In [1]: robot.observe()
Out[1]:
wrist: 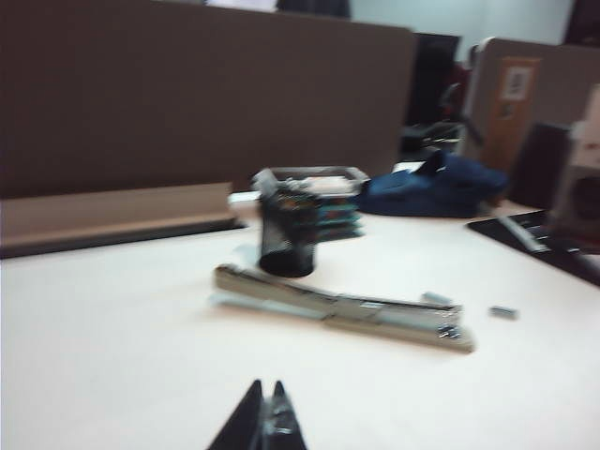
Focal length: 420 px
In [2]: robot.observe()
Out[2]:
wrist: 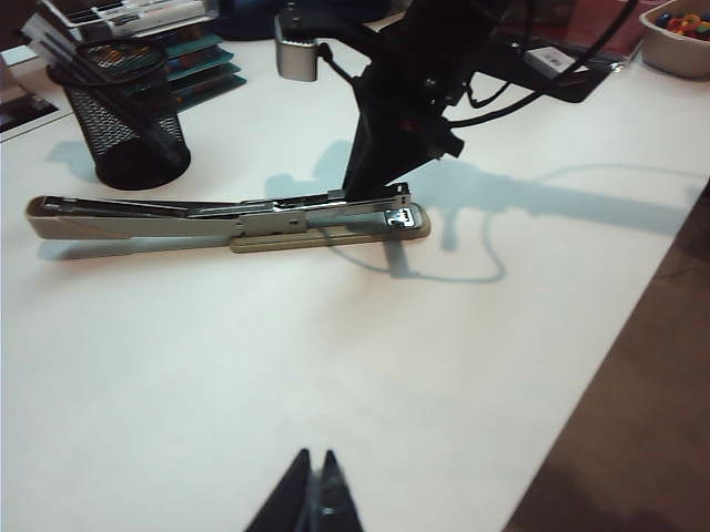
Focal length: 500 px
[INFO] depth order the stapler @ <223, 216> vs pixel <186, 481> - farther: the stapler @ <223, 216>
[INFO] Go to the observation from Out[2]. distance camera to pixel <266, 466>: 27.8 cm
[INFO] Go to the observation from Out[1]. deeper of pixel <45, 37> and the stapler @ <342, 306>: pixel <45, 37>
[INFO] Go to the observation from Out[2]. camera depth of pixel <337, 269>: 38.1 cm
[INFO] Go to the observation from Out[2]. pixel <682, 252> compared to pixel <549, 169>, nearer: pixel <549, 169>
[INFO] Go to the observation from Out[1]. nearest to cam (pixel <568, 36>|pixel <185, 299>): pixel <185, 299>
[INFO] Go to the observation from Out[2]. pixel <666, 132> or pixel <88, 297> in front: pixel <88, 297>
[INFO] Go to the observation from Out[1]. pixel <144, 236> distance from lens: 66.5 cm
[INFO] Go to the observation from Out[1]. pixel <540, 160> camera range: 91.6 cm
